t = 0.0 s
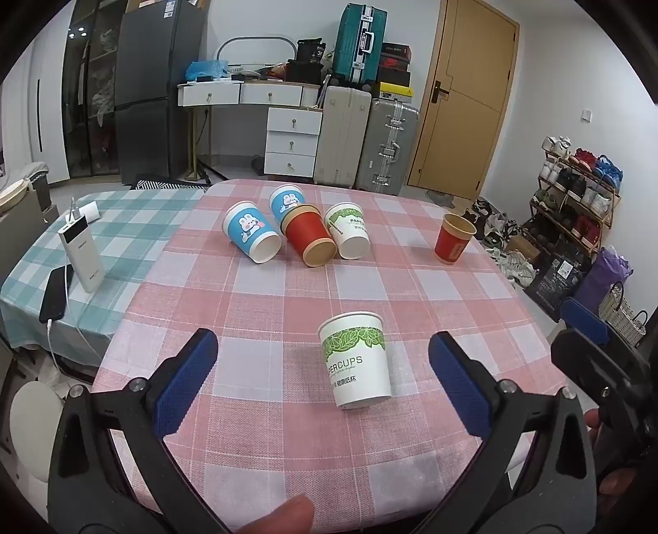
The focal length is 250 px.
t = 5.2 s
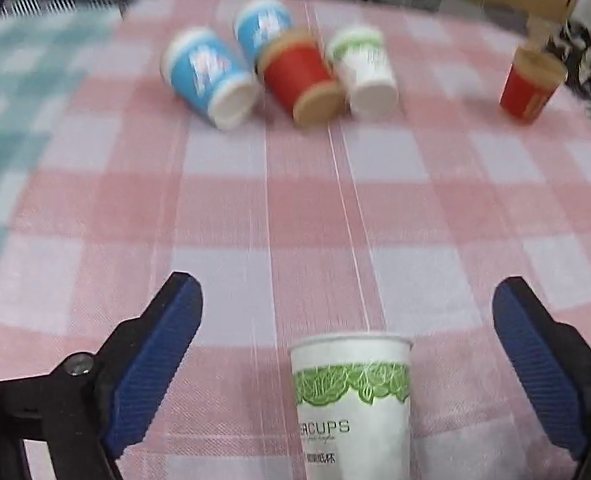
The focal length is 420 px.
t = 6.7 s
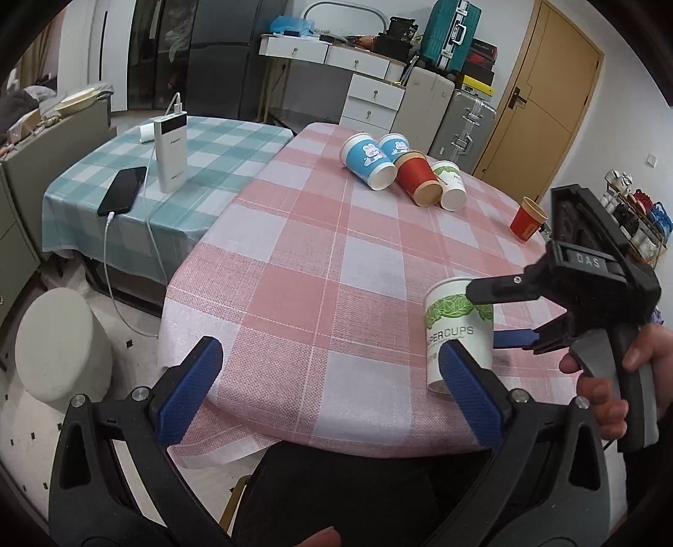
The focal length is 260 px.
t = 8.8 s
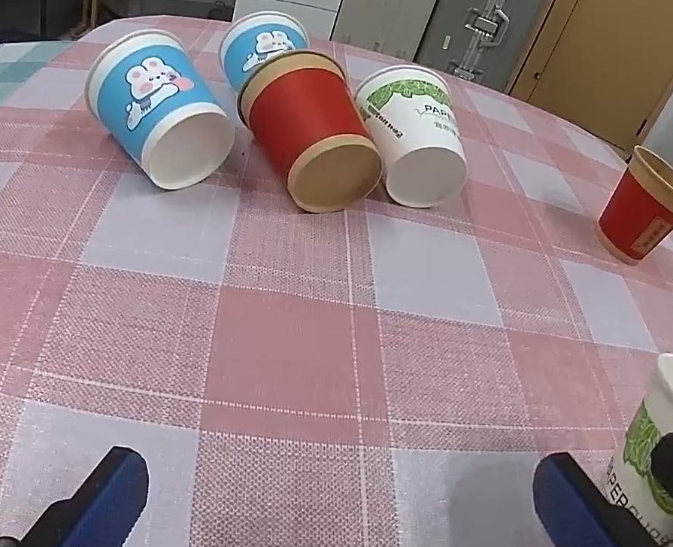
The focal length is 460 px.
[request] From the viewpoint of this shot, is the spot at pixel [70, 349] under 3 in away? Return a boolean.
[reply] False
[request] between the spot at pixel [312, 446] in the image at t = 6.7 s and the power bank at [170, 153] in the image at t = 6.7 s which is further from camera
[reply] The power bank at [170, 153] in the image at t = 6.7 s
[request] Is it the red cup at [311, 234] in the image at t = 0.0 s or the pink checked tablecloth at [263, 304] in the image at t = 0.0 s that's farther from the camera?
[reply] The red cup
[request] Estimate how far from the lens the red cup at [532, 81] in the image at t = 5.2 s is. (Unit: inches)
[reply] 16.0 in
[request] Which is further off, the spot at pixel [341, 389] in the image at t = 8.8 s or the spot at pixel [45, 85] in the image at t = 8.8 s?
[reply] The spot at pixel [45, 85] in the image at t = 8.8 s
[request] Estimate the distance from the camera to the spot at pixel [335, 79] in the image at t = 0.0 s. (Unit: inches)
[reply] 54.8 in
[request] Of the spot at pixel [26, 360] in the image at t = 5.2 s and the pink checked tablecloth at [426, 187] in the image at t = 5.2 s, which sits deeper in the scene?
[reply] The pink checked tablecloth at [426, 187] in the image at t = 5.2 s
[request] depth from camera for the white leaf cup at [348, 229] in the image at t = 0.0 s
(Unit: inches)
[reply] 16.2 in
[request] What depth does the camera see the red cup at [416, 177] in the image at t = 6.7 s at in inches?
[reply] 15.8 in
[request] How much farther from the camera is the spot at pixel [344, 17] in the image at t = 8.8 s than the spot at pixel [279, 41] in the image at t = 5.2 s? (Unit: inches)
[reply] 42.0 in
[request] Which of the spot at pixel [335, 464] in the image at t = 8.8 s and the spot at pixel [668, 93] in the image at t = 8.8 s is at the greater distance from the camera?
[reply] The spot at pixel [668, 93] in the image at t = 8.8 s
